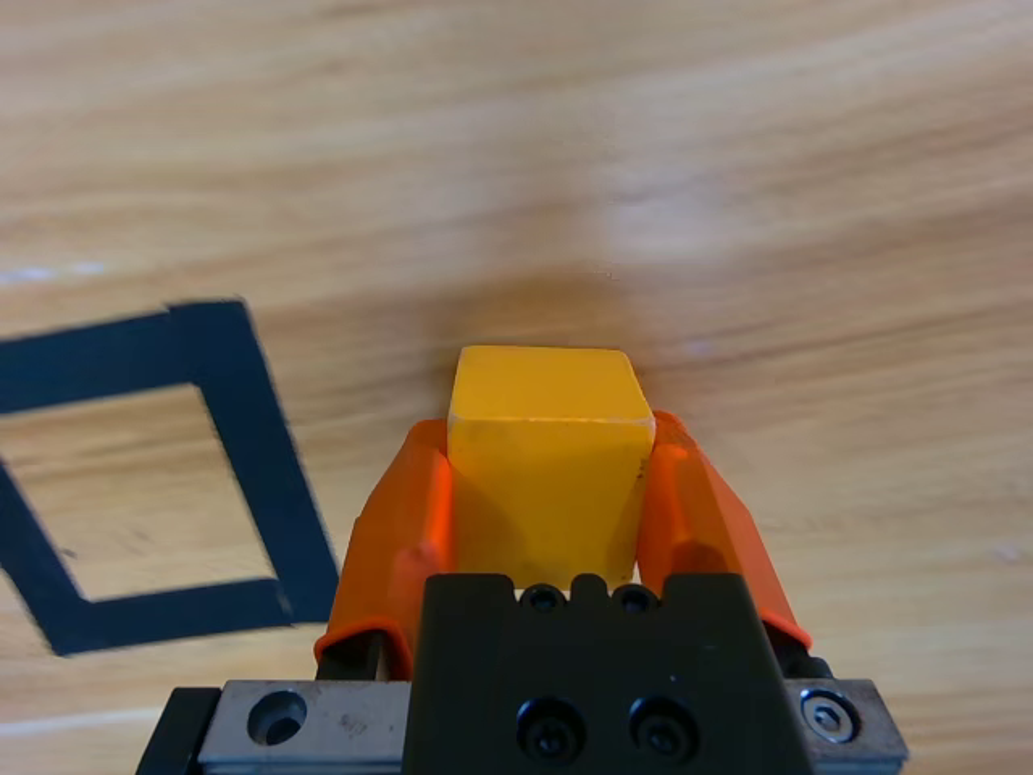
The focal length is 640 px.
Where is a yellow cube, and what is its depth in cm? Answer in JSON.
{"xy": [551, 423], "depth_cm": 12.0}
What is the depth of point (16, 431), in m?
0.167
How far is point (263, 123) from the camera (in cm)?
13.3
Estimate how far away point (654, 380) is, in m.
0.156
